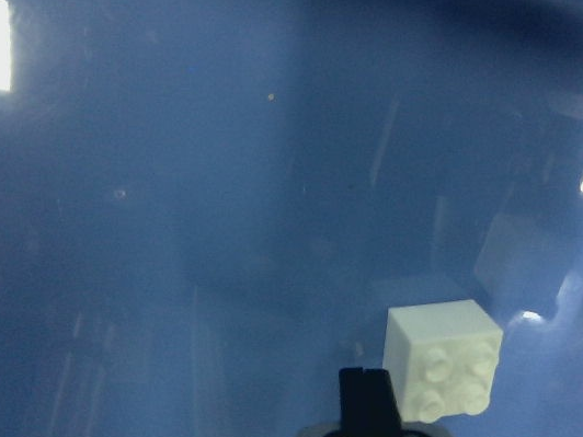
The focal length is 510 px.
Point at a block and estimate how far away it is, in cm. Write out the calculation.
Pixel: (442, 345)
Endpoints: (385, 368), (498, 355)
Size in pixels = sqrt((498 - 385)**2 + (368 - 355)**2) = 114 px
Real size ~ 3.8 cm
Distance from the camera = focal length * real size / size in pixels = 510 * 3.8 / 114 = 17.0 cm
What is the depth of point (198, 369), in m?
0.162
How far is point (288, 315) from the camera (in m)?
0.163
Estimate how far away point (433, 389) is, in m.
0.163
